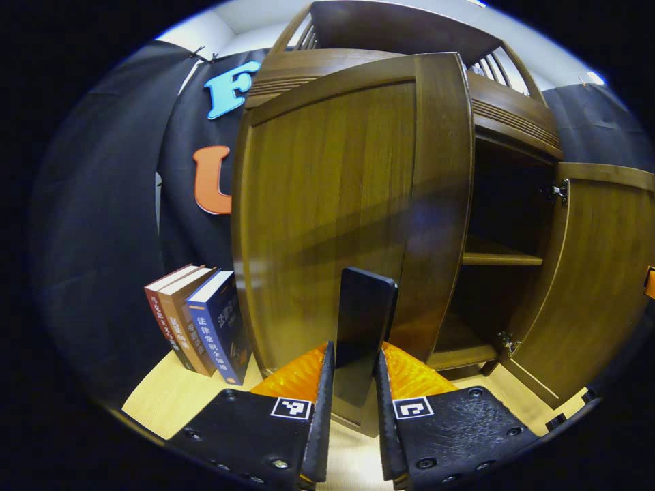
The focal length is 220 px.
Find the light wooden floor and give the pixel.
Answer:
(162, 398)

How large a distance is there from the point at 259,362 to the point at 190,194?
2.277 ft

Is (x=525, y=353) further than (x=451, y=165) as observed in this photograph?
Yes

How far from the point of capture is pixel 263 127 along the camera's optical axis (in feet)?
0.741

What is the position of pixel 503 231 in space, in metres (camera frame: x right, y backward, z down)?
(0.388, -0.371, -0.038)

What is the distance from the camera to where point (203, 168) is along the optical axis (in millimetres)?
677

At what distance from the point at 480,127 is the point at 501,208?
26.8 centimetres

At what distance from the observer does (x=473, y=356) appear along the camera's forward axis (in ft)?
1.140

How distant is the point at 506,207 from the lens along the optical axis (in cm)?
35.6

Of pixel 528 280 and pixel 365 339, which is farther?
pixel 528 280

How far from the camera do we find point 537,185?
25.1cm

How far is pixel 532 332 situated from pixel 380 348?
1.348 ft

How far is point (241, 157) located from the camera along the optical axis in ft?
0.828

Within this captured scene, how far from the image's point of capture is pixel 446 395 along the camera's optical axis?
5.5cm

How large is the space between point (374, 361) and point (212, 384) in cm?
50.0

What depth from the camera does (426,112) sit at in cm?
11.6

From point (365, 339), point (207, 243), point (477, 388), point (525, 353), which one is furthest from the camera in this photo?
point (207, 243)

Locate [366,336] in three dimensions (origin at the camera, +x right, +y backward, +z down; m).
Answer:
(0.021, -0.112, 0.059)
